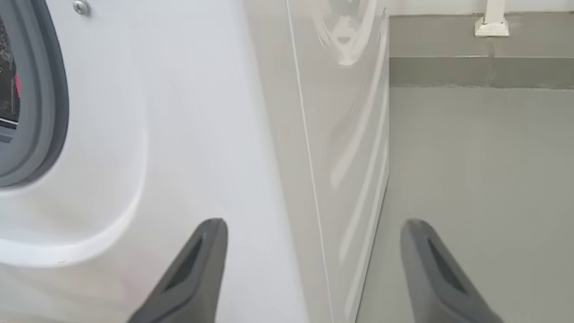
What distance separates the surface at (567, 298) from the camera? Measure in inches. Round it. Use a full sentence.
Looking through the camera, the surface at (567, 298) is about 20 in away.
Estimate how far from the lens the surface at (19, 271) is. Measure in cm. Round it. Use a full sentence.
In this image, the depth of the surface at (19, 271) is roughly 41 cm.
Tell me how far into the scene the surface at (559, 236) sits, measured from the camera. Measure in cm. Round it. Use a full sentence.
The surface at (559, 236) lies at roughly 57 cm from the camera.
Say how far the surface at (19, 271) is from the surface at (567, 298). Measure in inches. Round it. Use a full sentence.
The actual distance between the surface at (19, 271) and the surface at (567, 298) is close to 23 in.
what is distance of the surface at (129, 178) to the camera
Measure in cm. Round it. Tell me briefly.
The surface at (129, 178) is at a depth of 29 cm.
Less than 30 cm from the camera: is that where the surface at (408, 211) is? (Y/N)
N
